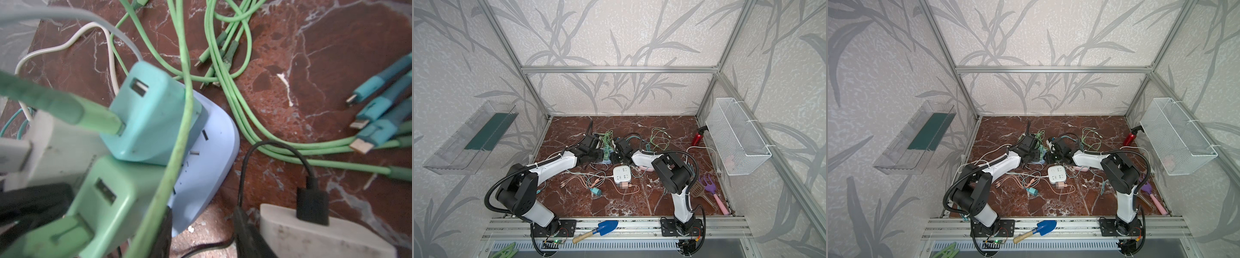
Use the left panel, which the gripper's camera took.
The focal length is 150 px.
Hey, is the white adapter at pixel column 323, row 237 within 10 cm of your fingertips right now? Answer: yes
